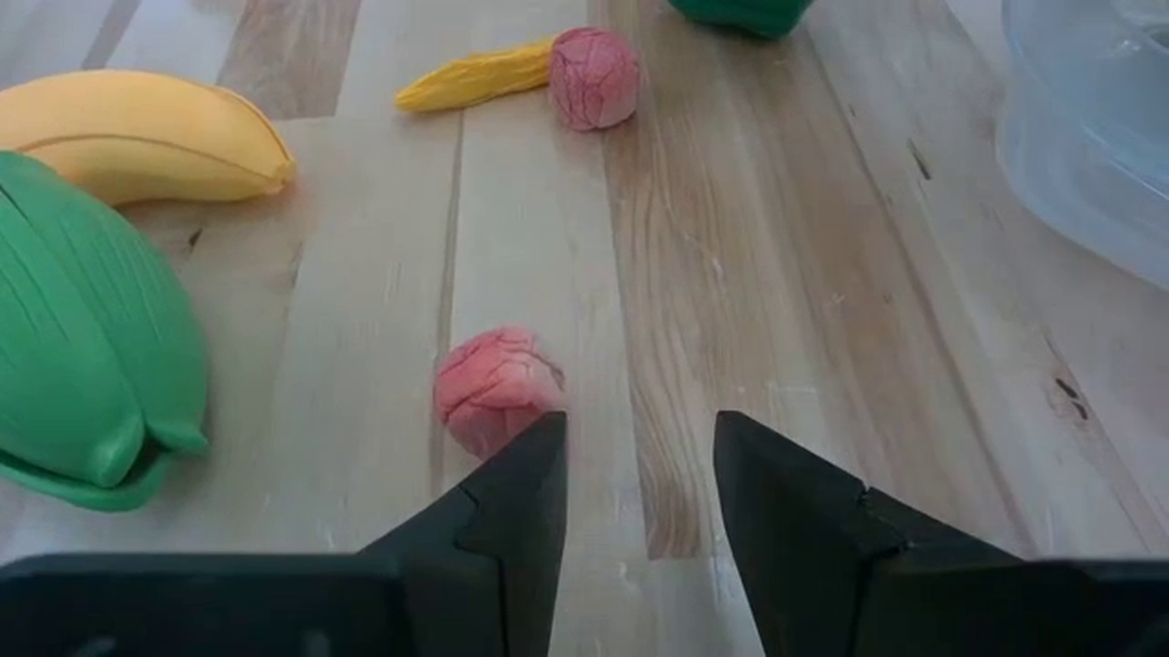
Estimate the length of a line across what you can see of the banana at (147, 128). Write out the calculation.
True size ~ 3.4 cm
Edge pixels: (147, 73), (147, 199)
Size in pixels = 199 - 73 = 126 px
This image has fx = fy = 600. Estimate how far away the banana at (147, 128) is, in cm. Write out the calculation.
Depth = focal length * true size / size in pixels = 600 * 3.4 / 126 = 16.2 cm
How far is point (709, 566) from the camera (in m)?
0.123
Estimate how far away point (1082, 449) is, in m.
0.132
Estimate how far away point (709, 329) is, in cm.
15.1
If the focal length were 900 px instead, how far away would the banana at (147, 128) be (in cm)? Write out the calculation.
Depth = focal length * true size / size in pixels = 900 * 3.4 / 126 = 24.3 cm
